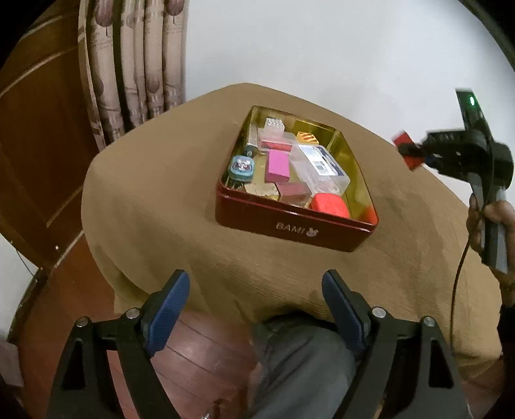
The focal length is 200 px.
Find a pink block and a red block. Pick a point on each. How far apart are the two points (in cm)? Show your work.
Pink block: at (277, 166), depth ≈ 26.2 cm
Red block: at (330, 204), depth ≈ 23.3 cm
Gap in the image plane ≈ 8.2 cm
Depth gap = 26.2 − 23.3 = 2.9 cm
Straight-line distance = √(gap in the image plane² + depth gap²) = √(8.2² + 2.9²) = 8.7 cm
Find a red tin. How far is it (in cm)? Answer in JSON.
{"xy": [294, 227], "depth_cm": 19.8}
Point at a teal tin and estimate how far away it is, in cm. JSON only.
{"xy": [241, 167], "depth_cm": 23.8}
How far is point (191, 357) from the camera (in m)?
0.54
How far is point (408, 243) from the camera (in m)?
0.26
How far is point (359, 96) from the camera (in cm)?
46.0
